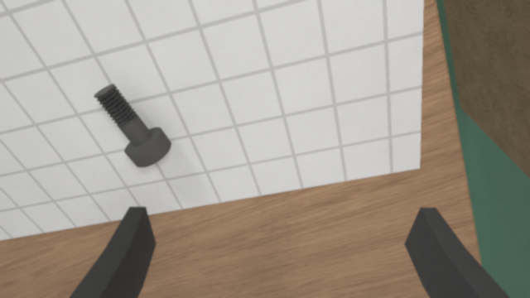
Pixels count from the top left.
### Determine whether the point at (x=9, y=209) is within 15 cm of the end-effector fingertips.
No

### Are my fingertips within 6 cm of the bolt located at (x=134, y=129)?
No

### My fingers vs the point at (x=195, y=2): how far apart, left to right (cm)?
Left 4.6 cm

